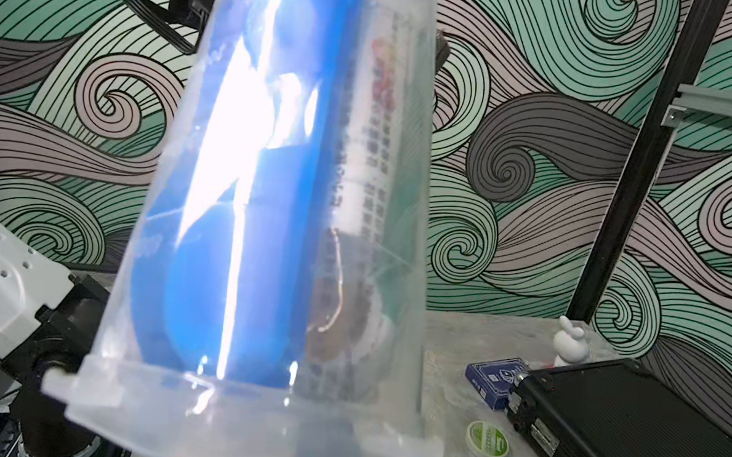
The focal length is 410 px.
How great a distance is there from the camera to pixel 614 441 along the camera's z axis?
0.484m

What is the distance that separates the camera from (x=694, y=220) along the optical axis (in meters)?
0.685

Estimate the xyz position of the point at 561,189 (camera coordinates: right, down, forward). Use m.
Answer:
(0.333, -0.065, 0.766)

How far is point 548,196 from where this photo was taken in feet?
2.515

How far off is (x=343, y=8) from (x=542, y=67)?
2.153 ft

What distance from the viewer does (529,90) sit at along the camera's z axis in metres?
0.685

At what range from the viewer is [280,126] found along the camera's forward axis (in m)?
0.089

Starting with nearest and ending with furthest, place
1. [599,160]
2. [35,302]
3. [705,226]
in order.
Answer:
1. [35,302]
2. [705,226]
3. [599,160]

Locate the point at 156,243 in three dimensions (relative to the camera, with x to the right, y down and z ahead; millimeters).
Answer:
(-44, 3, 82)

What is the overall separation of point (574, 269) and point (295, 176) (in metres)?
0.854

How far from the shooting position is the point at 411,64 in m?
0.117

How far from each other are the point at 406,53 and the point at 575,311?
85.1 centimetres

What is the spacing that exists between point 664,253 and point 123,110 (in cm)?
85.4

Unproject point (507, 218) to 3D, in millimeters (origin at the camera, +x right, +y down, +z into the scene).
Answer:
(243, -18, 767)

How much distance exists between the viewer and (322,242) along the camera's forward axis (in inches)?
3.25

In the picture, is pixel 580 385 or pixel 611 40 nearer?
pixel 580 385

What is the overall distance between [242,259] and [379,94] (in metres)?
0.053

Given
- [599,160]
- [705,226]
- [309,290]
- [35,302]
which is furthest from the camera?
[599,160]

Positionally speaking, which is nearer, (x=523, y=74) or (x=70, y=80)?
(x=70, y=80)

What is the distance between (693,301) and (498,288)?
0.894 ft

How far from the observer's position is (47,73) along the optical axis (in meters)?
0.514

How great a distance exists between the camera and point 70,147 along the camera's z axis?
55.6 cm

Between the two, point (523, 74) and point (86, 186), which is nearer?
point (86, 186)
